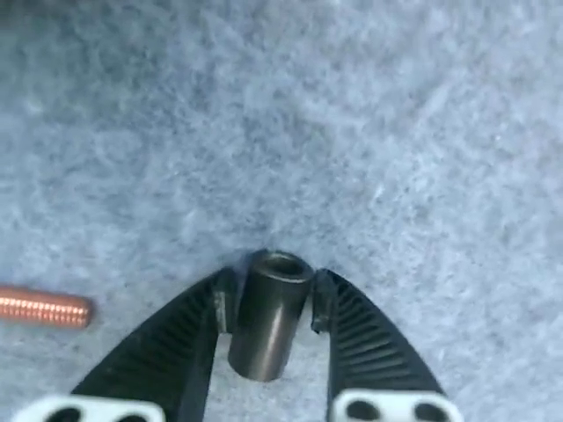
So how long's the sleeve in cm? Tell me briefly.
I make the sleeve about 3.9 centimeters.
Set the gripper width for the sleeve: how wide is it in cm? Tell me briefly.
That'd be about 1.7 centimeters.
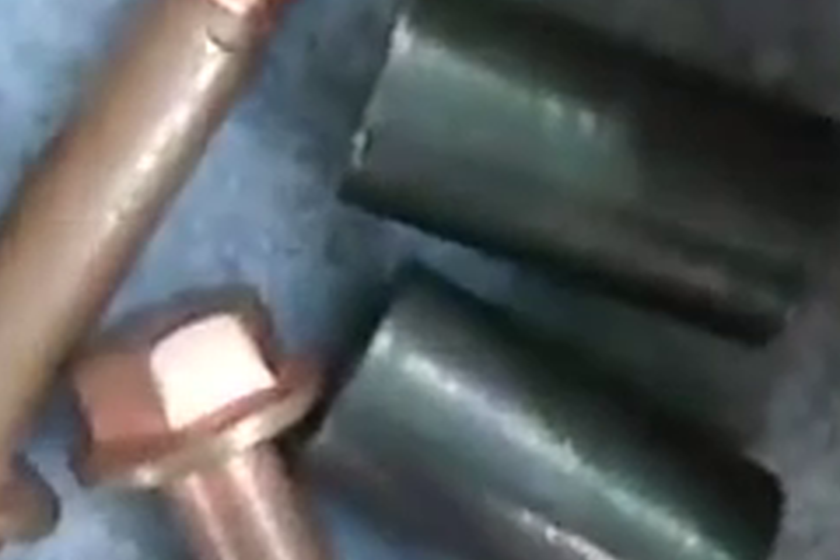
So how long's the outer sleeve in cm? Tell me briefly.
I make the outer sleeve about 3.6 centimeters.
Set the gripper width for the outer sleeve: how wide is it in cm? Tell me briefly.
That'd be about 1.8 centimeters.
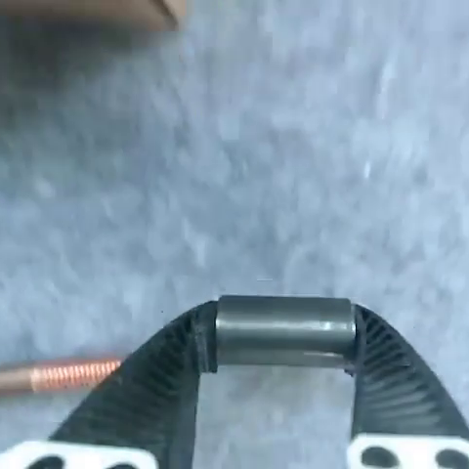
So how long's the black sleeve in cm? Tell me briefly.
I make the black sleeve about 3.5 centimeters.
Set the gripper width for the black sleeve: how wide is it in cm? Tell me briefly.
That'd be about 1.7 centimeters.
